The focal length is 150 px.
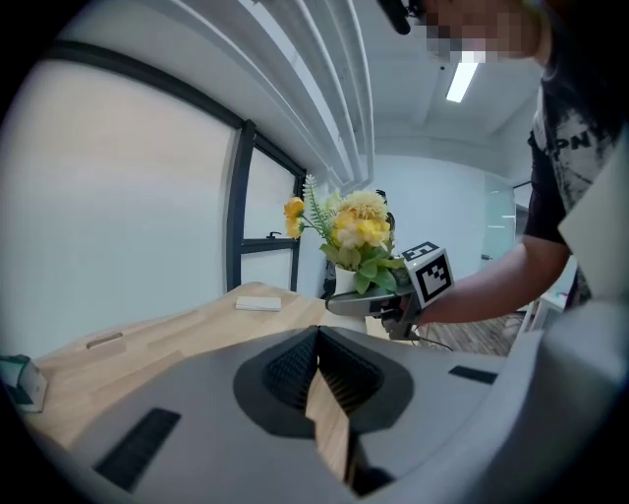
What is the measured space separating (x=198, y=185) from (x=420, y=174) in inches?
114.56

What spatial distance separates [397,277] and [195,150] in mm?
1077

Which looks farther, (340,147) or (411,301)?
(340,147)

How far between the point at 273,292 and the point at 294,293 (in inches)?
3.79

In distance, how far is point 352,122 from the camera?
6.710ft

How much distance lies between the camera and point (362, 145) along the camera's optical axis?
221.6cm

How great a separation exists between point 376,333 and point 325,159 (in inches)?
64.99

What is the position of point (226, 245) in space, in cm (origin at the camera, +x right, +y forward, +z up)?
(-59.4, 90.2, 4.4)

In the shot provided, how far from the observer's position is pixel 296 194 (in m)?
1.629

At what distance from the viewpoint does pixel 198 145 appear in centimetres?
59.9

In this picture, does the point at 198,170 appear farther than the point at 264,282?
No

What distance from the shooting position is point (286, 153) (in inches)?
49.24

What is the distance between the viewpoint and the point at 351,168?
1.943m

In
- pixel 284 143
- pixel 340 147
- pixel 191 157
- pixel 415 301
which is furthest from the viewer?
pixel 340 147

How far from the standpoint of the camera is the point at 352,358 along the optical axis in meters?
0.069

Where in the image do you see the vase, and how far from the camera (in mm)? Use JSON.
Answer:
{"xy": [344, 280], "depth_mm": 214}

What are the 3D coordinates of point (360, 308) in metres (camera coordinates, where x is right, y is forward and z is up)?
(0.063, 0.198, -0.080)

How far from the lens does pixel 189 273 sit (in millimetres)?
708
